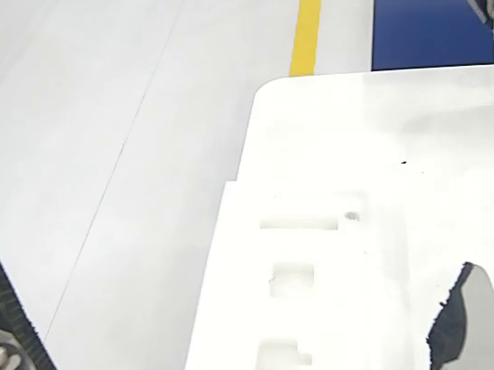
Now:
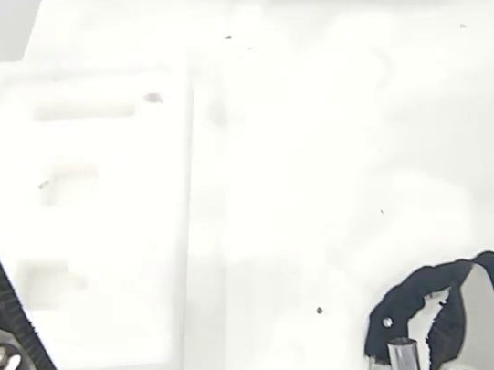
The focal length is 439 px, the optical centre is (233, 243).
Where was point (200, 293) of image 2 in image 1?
out of view
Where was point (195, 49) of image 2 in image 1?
[376, 172]
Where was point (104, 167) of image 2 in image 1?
[317, 270]
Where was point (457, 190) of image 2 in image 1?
out of view
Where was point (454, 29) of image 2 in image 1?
out of view
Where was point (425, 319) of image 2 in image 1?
out of view
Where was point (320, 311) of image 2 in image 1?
out of view
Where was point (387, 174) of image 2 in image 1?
out of view
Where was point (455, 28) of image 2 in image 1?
out of view
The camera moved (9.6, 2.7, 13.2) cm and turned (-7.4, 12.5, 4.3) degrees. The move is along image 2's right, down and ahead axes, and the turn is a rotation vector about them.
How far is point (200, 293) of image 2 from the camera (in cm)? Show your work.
In image 1: out of view, so can't triangulate
Estimated depth ≈ 34.9 cm
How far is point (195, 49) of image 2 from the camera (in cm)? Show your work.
In image 1: (376, 172)
Lens distortion: small
Without the rotation = (376, 172) rotated by (7.4, -12.5, -4.3) degrees = (271, 110)
Parallax in x = 271 - 195 = 76 px
Pixels from centre = 271 - 233 = 38 px
Depth = (focal length × move right - pixels from centre × move ahead) / parallax = (439 × 9.6 - 38 × 13.2) / 76 = (4214.4 - 501.6) / 76 = 3712.8 / 76 = 48.9 cm
